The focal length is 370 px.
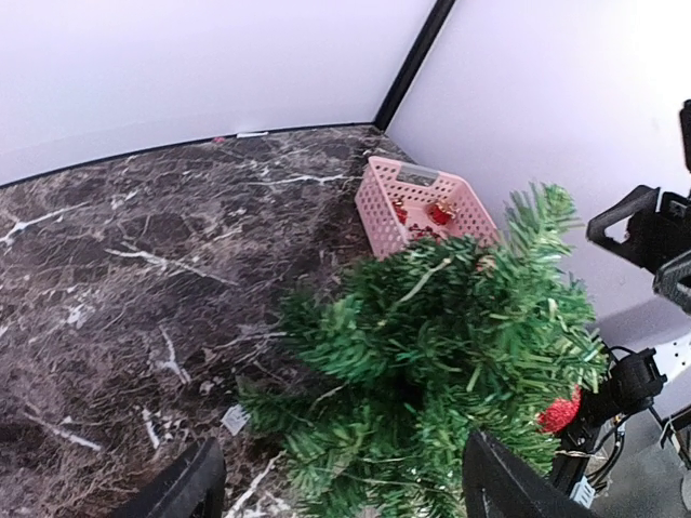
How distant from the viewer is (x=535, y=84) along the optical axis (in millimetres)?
619

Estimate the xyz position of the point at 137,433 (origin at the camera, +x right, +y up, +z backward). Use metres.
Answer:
(-0.187, -0.158, -0.273)

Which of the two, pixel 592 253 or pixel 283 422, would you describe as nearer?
pixel 283 422

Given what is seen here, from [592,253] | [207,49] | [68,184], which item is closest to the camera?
[68,184]

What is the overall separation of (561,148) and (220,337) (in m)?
0.683

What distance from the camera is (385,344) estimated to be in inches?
7.43

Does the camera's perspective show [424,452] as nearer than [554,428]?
Yes

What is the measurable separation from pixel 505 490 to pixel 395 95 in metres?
0.901

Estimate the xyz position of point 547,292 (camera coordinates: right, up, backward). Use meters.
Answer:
(0.098, -0.016, -0.161)

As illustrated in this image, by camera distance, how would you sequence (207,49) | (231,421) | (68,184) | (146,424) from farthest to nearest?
(207,49) > (68,184) > (231,421) > (146,424)

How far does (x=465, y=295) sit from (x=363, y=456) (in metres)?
0.100

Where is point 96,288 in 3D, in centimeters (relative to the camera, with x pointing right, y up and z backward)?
(-27.2, -3.2, -34.3)

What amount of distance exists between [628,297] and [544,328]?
65.1 centimetres

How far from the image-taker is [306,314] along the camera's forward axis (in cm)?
19.7

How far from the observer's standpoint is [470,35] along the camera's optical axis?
2.217 ft

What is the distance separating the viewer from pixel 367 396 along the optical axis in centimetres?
19.5

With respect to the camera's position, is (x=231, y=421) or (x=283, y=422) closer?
(x=283, y=422)

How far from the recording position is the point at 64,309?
31.0cm

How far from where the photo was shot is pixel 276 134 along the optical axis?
2.179 ft

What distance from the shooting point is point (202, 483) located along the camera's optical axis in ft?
0.245

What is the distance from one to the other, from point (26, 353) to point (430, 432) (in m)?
0.370

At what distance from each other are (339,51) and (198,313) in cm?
55.6

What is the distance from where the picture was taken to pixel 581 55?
53.0 centimetres
